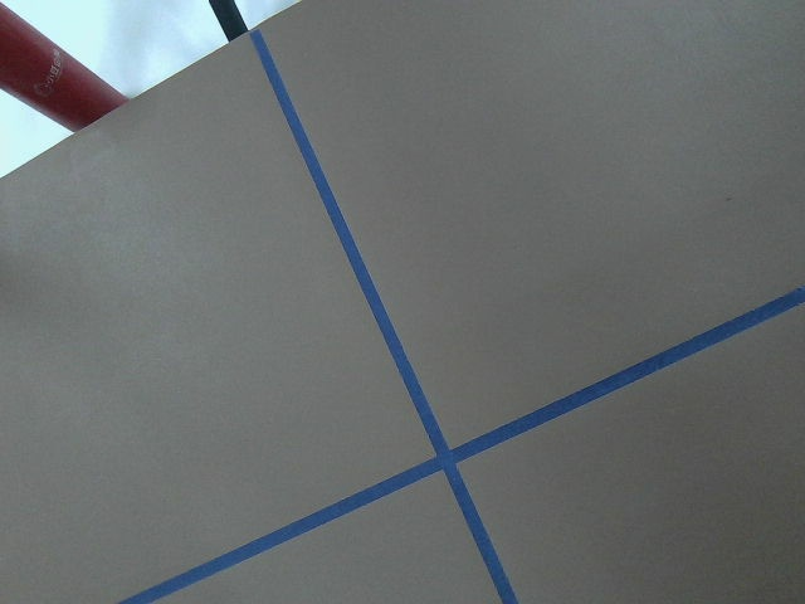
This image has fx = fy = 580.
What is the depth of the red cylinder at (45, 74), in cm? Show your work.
Real size: about 6.2 cm
Opposite edges: (25, 102), (64, 50)
Size in pixels = sqrt((64 - 25)^2 + (102 - 50)^2) = 65 px
Distance from the camera = focal length * real size / size in pixels = 580 * 6.2 / 65 = 55.3 cm
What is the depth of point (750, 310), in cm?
39.5
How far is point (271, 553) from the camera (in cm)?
43.7
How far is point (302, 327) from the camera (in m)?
0.458
